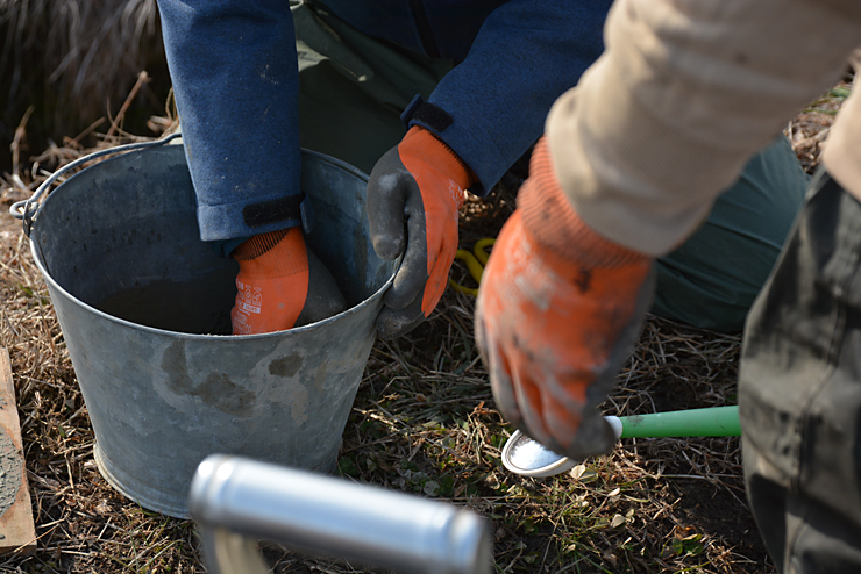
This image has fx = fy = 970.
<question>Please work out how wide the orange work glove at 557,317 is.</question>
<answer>Roughly 11.0 centimetres.</answer>
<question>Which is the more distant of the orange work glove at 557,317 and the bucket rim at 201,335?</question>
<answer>It's the bucket rim.</answer>
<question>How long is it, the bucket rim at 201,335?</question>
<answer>Probably 26.9 centimetres.</answer>
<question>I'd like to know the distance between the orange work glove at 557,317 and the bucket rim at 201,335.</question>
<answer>Somewhere around 32.2 centimetres.</answer>
